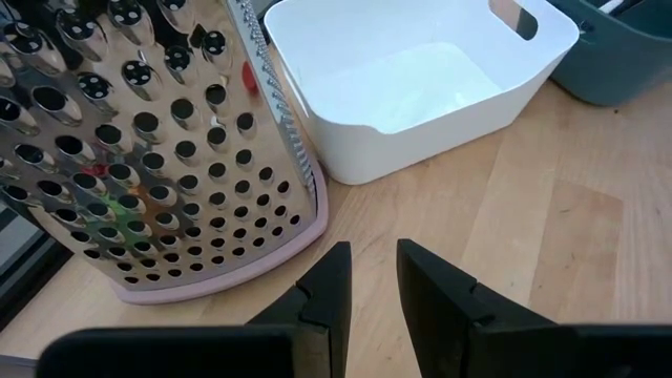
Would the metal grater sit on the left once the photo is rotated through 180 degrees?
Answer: no
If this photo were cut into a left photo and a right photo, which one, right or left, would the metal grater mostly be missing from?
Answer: right
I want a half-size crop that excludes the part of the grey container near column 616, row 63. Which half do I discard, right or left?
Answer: right
